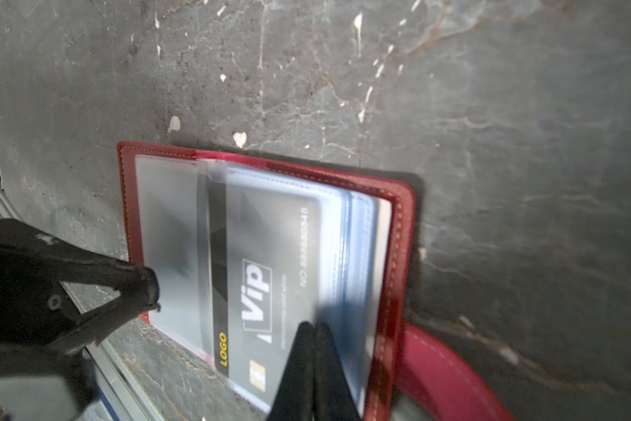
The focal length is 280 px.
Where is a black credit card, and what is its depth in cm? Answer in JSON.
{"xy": [264, 232], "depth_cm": 10.4}
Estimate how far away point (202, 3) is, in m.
0.13
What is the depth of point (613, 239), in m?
0.06
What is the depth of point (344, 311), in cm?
9.0
